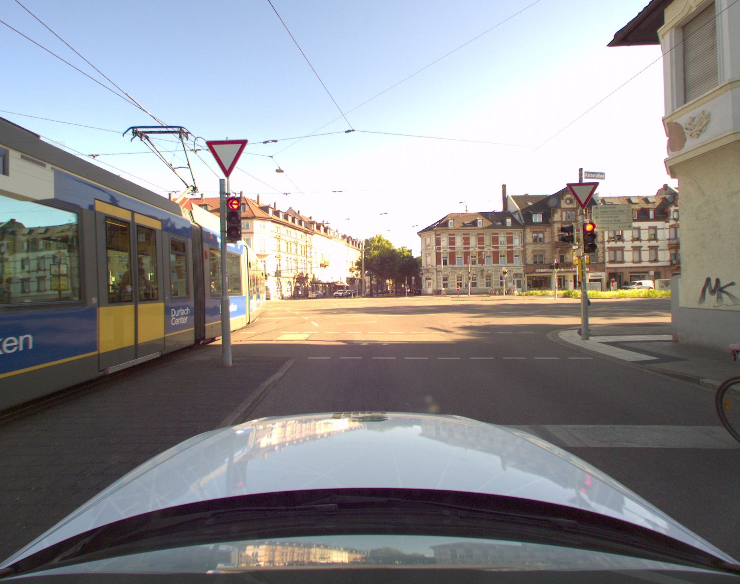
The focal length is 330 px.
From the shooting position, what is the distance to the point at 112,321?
15.3 feet

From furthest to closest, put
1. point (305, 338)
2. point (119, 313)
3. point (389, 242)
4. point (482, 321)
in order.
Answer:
point (389, 242) > point (482, 321) > point (305, 338) > point (119, 313)

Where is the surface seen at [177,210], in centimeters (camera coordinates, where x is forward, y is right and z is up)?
(701, -419, 175)

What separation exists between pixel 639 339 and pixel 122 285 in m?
11.4

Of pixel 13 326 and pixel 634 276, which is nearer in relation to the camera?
pixel 13 326

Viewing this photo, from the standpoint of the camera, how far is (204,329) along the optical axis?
7530mm

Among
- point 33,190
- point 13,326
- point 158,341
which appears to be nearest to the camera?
point 13,326

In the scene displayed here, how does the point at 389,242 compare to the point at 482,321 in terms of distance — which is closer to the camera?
the point at 482,321

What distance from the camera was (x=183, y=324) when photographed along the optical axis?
6.56 m

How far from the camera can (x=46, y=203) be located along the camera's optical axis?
3761mm

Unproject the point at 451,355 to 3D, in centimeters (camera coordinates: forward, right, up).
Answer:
(735, 176, -137)

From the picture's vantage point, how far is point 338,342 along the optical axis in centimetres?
899

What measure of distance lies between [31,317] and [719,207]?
1145cm

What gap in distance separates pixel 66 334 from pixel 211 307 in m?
4.07

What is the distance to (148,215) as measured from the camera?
18.1 ft

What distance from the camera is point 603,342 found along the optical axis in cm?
864

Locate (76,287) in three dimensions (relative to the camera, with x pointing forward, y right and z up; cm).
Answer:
(404, -372, 6)

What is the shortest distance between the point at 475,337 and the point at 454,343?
121 cm

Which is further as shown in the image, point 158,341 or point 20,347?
point 158,341

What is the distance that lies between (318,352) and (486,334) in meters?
5.51

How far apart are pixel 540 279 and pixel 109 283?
66297 millimetres

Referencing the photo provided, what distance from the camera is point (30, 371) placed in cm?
345

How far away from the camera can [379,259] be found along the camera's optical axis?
66.6 meters
